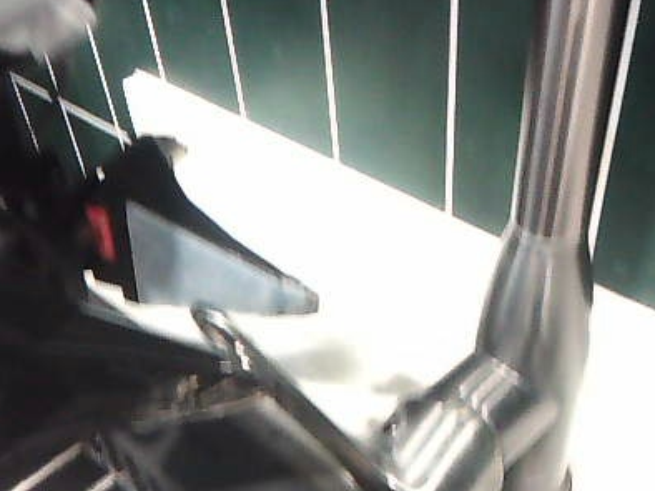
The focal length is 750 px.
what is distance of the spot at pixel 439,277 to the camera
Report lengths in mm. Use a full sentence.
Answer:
The distance from the camera to the spot at pixel 439,277 is 381 millimetres.
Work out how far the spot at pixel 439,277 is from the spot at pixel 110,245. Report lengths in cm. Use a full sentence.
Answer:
The distance separating the spot at pixel 439,277 and the spot at pixel 110,245 is roughly 17.6 centimetres.
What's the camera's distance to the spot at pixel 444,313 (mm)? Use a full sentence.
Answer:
The spot at pixel 444,313 is at a depth of 390 millimetres.
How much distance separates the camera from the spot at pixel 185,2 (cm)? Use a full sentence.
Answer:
The spot at pixel 185,2 sits 44.8 centimetres from the camera.
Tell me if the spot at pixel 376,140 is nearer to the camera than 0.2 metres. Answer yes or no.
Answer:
no
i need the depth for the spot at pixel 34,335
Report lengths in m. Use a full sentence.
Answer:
The spot at pixel 34,335 has a depth from the camera of 0.206 metres.
